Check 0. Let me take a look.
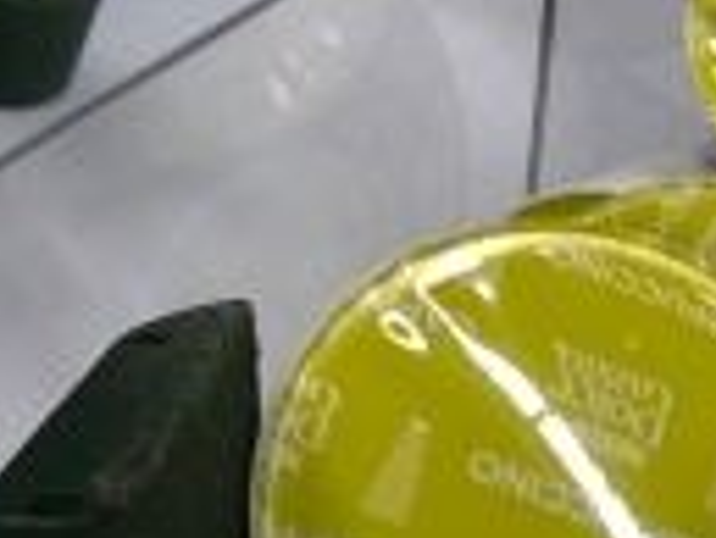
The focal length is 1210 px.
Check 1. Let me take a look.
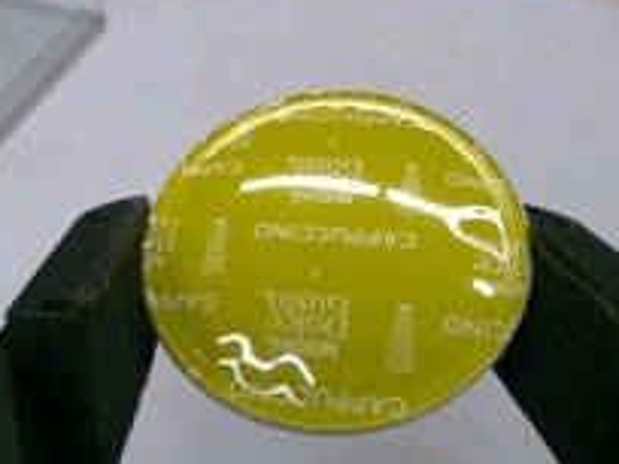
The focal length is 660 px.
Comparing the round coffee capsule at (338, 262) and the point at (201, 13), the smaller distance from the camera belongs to the round coffee capsule at (338, 262).
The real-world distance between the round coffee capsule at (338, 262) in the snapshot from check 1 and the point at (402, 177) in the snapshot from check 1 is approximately 14 mm.
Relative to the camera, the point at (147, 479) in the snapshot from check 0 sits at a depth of 70 mm.
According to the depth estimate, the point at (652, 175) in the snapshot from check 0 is 151 mm from the camera.
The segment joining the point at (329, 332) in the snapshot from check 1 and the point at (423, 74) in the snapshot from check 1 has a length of 254 mm.
